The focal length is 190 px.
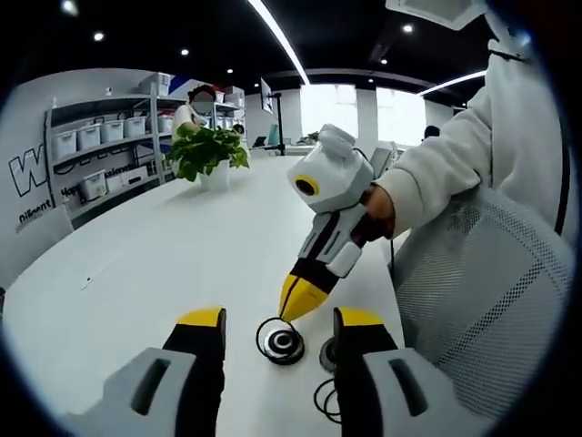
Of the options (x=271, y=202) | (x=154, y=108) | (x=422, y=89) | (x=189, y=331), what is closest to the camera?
(x=189, y=331)

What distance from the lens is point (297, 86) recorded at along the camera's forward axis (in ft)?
15.225

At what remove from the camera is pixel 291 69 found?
3.853 m

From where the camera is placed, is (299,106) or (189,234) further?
(299,106)

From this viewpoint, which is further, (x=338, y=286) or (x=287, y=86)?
(x=287, y=86)

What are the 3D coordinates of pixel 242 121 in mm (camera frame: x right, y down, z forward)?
(-1089, -2463, 4178)

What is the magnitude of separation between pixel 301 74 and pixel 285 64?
474 millimetres

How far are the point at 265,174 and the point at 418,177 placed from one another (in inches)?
36.51

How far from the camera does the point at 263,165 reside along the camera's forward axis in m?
1.375

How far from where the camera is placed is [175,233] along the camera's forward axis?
44.8 centimetres

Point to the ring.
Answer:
(261, 332)

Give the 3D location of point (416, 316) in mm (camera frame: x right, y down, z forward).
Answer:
(187, 136, 205)

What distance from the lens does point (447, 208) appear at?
0.215 metres

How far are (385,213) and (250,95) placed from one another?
6.190m

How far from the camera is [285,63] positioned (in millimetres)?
3511

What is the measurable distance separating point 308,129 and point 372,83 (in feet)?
8.107

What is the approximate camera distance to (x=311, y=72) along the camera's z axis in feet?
12.680

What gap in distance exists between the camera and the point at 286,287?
0.630 ft
